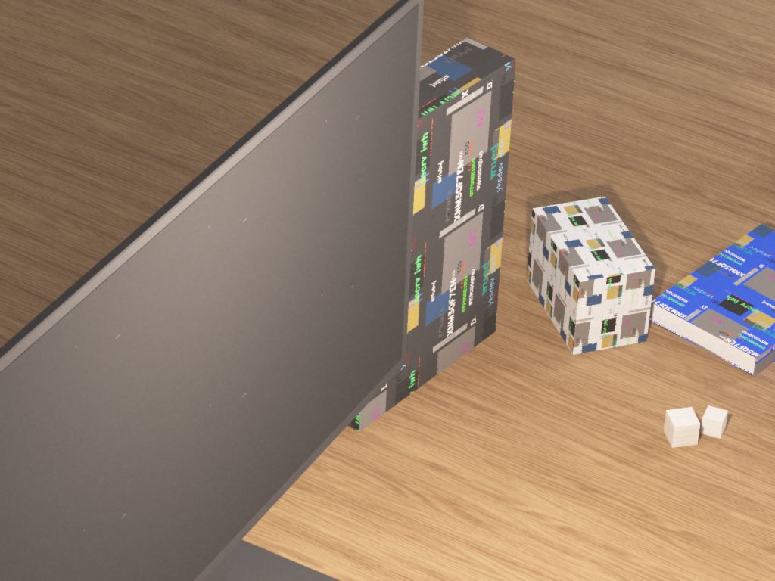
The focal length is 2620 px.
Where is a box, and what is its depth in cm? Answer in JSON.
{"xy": [589, 274], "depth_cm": 230.0}
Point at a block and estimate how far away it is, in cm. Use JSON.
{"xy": [681, 427], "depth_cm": 223.1}
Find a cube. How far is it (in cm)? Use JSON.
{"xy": [714, 421], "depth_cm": 224.7}
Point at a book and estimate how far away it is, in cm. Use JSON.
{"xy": [728, 303], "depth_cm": 237.6}
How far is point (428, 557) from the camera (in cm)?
212.0
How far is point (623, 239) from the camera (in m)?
2.345
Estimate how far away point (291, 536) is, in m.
2.135
